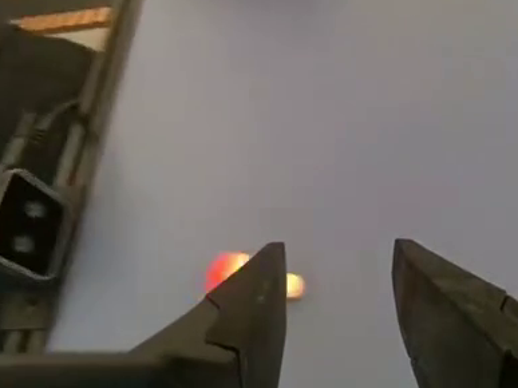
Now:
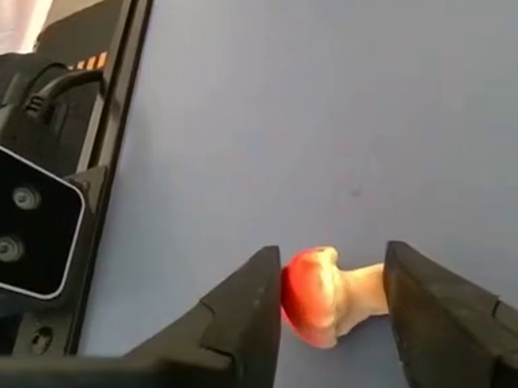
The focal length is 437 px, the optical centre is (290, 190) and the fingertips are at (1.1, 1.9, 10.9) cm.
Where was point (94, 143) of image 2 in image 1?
[72, 166]
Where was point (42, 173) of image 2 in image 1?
[45, 191]
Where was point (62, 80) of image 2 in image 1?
[56, 115]
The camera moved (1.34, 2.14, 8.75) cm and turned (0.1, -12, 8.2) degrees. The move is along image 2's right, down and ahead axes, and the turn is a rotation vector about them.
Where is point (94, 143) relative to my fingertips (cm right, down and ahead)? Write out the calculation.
Same point in image 1: (72, 166)
Lens distortion: small
With the camera's turn undone = (72, 166) rotated by (-0.1, 12, -8.2) degrees = (176, 191)
Disparity in x = 176 - 94 = 82 px
Pixels from centre = 176 - 290 = -114 px
Depth = (focal length * move right - pixels from centre * move ahead) / disparity = (437 * 1.34 - (-114) * 8.75) / 82 = (585.58 - (-997.5)) / 82 = 1583.08 / 82 = 19.3 cm
Right of the camera = (x - centre x) * depth / focal length = (94 - 290) * 19.3 / 437 = -8.7 cm
Down from the camera = (y - centre y) * depth / focal length = (143 - 190) * 19.3 / 437 = -2.1 cm
Offset = (right, down, depth) - fingertips = (-8.7, -2.1, 19.3) - (1.1, 1.9, 10.9) = (-9.8, -4.0, 8.4) cm
Would closing now pinch that exact spot? no
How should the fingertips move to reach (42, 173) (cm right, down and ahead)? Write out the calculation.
Same point in image 1: (45, 191)
Lens distortion: small
With the camera's turn undone = (45, 191) rotated by (-0.1, 12, -8.2) degrees = (156, 217)
Disparity in x = 156 - 42 = 114 px
Pixels from centre = 156 - 290 = -134 px
Depth = (focal length * move right - pixels from centre * move ahead) / disparity = (437 * 1.34 - (-134) * 8.75) / 114 = (585.58 - (-1172.5)) / 114 = 1758.08 / 114 = 15.4 cm
Right of the camera: about -8.9 cm
Down from the camera: about -0.6 cm
Offset = (right, down, depth) - fingertips = (-8.9, -0.6, 15.4) - (1.1, 1.9, 10.9) = (-10.0, -2.5, 4.5) cm
Would closing now pinch that exact spot? no
